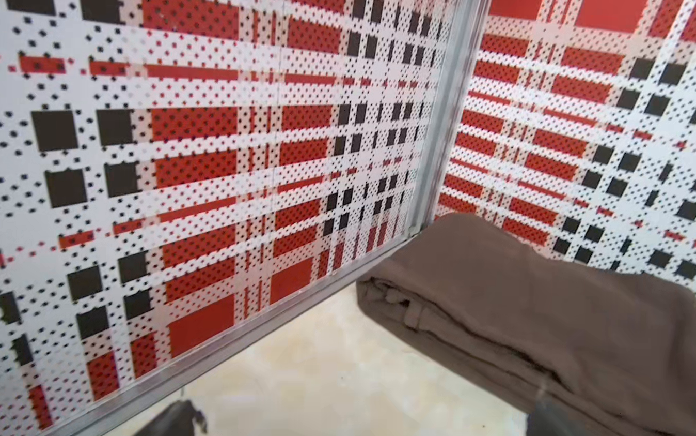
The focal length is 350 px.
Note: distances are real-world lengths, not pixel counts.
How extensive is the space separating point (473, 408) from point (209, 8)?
352 mm

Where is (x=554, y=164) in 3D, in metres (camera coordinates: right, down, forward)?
(0.303, -0.073, 0.502)

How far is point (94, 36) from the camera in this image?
20.7 cm

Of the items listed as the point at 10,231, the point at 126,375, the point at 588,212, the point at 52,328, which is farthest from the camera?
the point at 588,212

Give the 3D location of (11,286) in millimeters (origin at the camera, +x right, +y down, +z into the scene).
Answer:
(-208, 40, 222)

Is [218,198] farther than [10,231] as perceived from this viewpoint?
Yes

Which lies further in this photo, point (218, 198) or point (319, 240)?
point (319, 240)

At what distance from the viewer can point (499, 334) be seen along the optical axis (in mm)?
314

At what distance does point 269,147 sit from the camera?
33.6 centimetres

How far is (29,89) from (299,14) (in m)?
0.199

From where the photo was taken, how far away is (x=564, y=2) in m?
0.443

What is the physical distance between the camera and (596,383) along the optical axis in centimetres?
29.5

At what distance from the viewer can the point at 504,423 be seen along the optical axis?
0.278 m

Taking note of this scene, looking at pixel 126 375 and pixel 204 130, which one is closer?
pixel 204 130

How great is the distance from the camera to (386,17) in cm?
39.1

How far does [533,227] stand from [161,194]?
514 mm

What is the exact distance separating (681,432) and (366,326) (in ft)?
0.839

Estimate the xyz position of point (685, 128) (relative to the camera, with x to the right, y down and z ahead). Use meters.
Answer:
(0.405, -0.100, 0.403)

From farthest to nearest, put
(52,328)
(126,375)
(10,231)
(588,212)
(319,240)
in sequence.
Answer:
(588,212) → (319,240) → (126,375) → (52,328) → (10,231)

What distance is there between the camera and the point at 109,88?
0.222m

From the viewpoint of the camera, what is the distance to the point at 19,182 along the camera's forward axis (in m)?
0.207

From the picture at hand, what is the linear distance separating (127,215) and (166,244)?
41mm

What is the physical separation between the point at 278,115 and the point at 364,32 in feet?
0.443
